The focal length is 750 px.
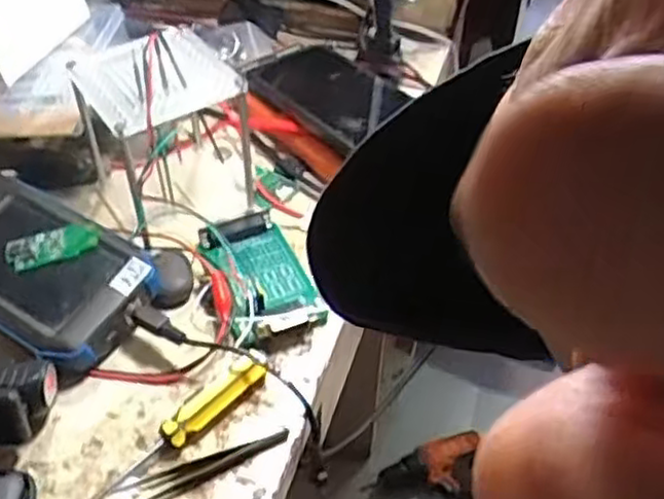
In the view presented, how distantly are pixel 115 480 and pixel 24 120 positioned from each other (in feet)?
0.86

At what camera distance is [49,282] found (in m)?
0.46

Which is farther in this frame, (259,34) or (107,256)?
(259,34)

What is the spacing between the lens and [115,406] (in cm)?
42.6

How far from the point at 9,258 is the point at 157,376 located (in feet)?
0.42

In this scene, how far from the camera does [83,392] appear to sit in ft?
1.41

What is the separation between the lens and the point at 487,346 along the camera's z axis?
0.17 metres

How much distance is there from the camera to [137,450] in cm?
40.8

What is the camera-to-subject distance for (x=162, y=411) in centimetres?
42.4

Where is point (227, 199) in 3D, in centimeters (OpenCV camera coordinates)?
(-7.8, -3.7, 55.2)

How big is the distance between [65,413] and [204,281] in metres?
0.12

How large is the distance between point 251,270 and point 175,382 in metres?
0.09

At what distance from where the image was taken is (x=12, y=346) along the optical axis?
17.45 inches

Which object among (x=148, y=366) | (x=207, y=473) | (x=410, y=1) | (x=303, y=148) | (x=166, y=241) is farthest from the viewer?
(x=410, y=1)

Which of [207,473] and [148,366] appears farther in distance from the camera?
[148,366]

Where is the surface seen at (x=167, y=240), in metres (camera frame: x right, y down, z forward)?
(-0.110, -0.006, 0.491)

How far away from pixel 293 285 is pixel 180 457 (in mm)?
134

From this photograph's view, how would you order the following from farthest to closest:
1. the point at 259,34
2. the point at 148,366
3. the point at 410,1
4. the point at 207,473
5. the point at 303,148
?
the point at 410,1, the point at 259,34, the point at 303,148, the point at 148,366, the point at 207,473

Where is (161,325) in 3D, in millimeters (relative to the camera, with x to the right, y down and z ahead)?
(-102, 46, 439)

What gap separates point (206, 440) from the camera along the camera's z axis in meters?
0.41

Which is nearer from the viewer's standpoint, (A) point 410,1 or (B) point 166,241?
(B) point 166,241

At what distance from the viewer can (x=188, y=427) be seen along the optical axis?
0.41 m

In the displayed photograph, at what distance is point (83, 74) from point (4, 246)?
12.3cm
